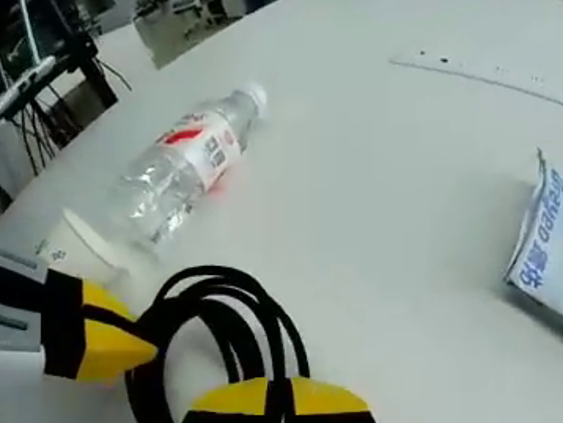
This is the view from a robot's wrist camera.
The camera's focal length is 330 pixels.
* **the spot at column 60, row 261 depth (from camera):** 19 cm.
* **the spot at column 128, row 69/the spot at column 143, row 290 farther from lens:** The spot at column 128, row 69.
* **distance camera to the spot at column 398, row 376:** 14 cm.
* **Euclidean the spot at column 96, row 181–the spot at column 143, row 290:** 21 cm.
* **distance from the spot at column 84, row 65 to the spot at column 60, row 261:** 56 cm.
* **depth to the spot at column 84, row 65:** 55 cm.
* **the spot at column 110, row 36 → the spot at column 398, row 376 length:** 213 cm.
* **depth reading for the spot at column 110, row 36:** 159 cm.
